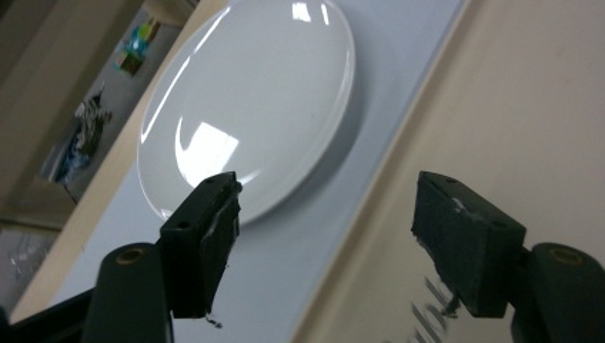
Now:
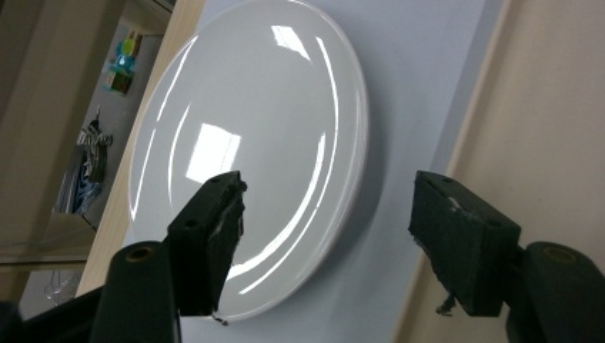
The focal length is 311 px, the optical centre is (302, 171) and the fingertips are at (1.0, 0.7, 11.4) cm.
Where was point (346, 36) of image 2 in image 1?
[346, 19]
